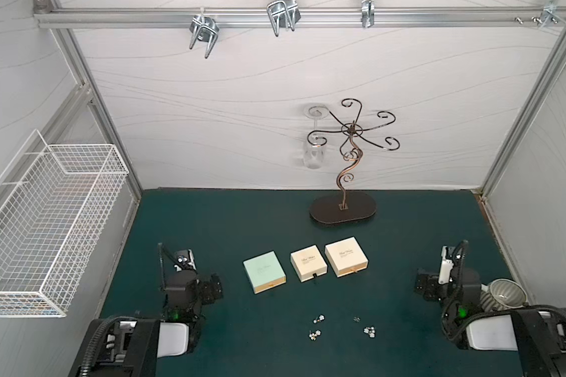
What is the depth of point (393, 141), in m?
0.920
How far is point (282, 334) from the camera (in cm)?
93.9
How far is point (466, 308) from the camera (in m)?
0.762
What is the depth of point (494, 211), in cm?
126.5
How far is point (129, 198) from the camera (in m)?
1.244
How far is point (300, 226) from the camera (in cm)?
119.7
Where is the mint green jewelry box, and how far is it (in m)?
(264, 272), 0.998 m
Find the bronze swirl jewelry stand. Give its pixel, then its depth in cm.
(353, 143), 98.8 cm
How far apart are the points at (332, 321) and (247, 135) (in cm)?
60.8
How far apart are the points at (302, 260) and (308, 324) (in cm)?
17.9
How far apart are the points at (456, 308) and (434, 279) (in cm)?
13.2
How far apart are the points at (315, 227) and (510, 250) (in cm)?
62.2
